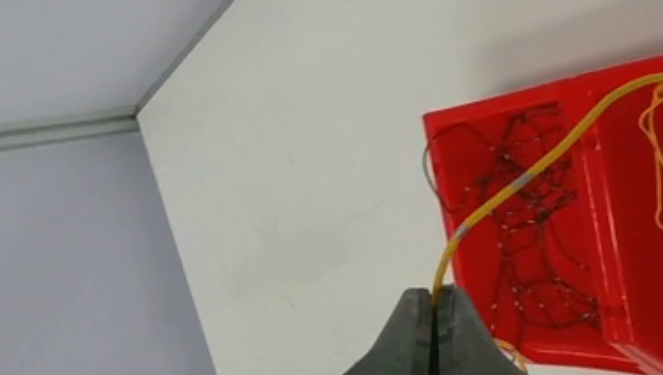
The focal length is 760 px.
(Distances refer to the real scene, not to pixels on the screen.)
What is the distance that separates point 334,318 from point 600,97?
0.451m

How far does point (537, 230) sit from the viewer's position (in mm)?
480

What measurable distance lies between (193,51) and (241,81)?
10.9 centimetres

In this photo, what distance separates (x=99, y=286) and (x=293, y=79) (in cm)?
48.5

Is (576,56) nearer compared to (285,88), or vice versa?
(576,56)

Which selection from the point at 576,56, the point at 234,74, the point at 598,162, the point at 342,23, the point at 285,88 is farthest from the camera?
the point at 234,74

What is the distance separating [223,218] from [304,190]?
19.1cm

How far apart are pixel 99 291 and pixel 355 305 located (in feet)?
1.549

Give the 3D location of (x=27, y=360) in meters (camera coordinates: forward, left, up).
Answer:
(0.990, 0.370, -0.214)

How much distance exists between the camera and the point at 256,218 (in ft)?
2.790

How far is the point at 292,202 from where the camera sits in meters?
0.782

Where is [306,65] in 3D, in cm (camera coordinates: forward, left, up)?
(71.2, 2.1, 11.2)

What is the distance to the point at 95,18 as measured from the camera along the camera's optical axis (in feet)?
2.612

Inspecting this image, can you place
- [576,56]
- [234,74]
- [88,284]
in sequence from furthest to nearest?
1. [88,284]
2. [234,74]
3. [576,56]

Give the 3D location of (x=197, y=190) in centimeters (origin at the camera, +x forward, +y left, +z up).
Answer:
(96.4, 16.0, -0.4)

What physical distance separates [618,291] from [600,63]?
0.491 feet

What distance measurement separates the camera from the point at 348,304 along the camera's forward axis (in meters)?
0.731

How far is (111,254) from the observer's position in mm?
1082

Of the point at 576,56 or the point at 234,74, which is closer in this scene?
the point at 576,56

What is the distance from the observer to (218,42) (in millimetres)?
845

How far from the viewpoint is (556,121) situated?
1.513ft

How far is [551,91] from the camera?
38.4 centimetres
